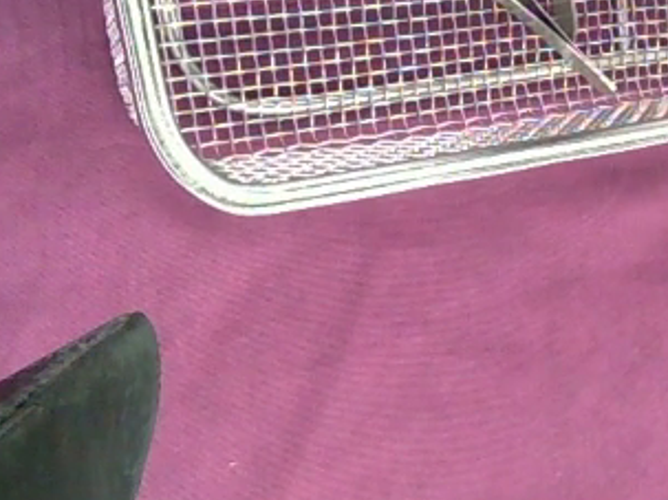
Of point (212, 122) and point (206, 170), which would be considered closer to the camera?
point (206, 170)

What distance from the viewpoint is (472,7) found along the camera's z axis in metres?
0.302

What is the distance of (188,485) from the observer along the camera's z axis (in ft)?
0.960

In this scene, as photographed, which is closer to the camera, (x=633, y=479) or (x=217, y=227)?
(x=217, y=227)

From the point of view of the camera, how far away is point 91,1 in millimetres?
262

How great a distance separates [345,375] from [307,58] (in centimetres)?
10.0

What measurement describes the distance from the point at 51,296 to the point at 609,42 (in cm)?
19.7

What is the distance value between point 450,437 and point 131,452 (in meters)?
0.196

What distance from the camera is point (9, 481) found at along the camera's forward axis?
0.103 metres

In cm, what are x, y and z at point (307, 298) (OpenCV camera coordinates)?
(-0.7, 1.5, 29.7)

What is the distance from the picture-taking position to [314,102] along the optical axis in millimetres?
285

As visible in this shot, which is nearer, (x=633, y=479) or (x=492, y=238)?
(x=492, y=238)

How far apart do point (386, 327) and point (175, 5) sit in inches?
4.66

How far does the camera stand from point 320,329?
30.0 cm

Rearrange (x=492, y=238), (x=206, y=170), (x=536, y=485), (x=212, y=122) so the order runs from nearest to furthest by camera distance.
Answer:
(x=206, y=170) < (x=212, y=122) < (x=492, y=238) < (x=536, y=485)

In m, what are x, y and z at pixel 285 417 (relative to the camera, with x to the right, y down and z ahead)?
(-0.014, 0.052, 0.300)

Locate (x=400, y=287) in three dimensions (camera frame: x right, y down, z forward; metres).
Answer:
(0.022, 0.012, 0.307)

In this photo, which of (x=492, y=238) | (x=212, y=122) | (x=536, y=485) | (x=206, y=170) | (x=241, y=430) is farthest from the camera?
(x=536, y=485)

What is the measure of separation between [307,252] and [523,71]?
0.093 m

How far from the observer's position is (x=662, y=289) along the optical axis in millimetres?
344

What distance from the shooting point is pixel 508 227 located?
31.8cm

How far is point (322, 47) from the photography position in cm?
28.3

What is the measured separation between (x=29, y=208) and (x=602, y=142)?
160mm
